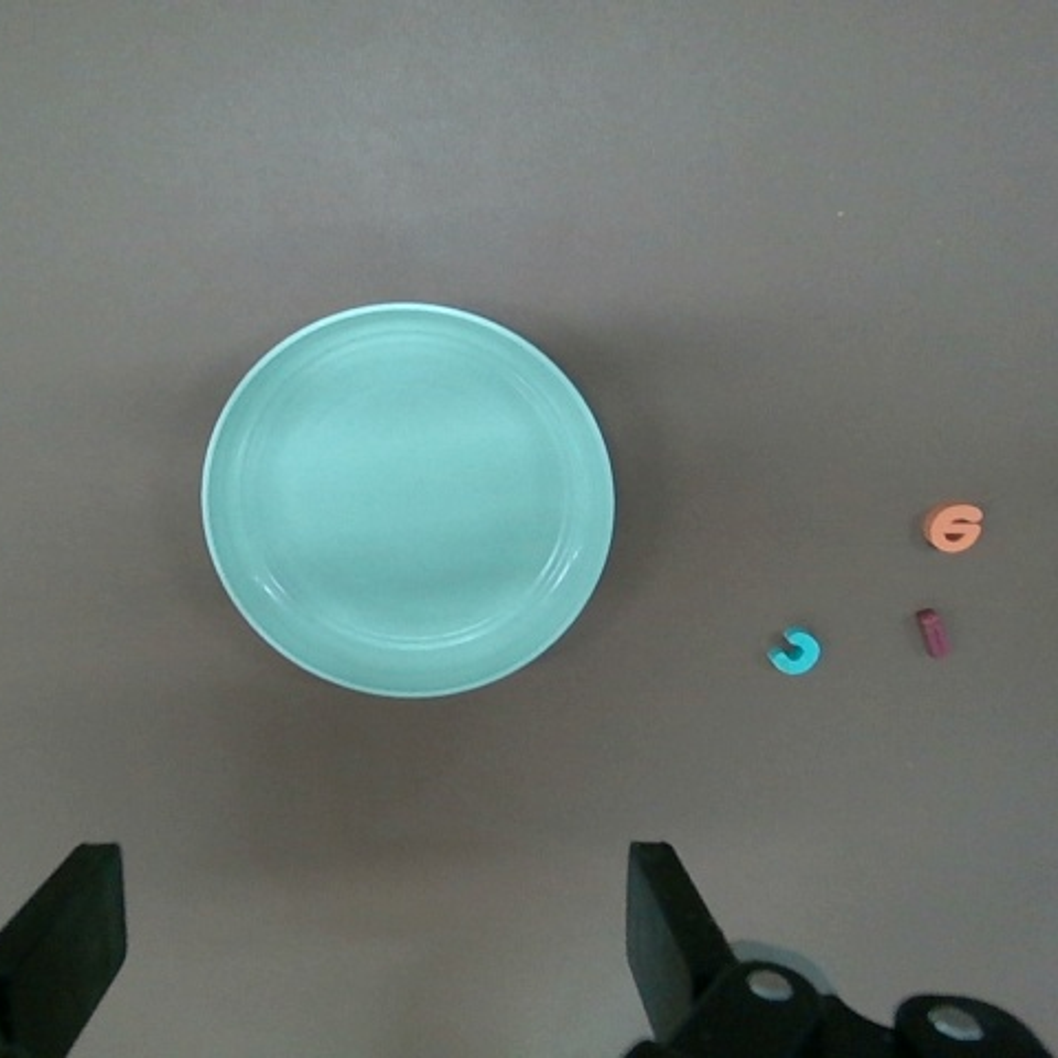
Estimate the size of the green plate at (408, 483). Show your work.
Real size ≈ 19.6 cm
Edges: (203, 500), (611, 500)
Size in the image = 611 − 203 = 408 px
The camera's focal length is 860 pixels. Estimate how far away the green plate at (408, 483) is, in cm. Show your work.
Distance from the camera = focal length × real size / size in the image = 860 × 19.6 / 408 = 41.3 cm
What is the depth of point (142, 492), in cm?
43.6
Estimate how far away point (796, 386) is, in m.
0.414
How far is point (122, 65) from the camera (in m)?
0.372
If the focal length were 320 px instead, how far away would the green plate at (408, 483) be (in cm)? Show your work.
Distance from the camera = focal length × real size / size in the image = 320 × 19.6 / 408 = 15.4 cm
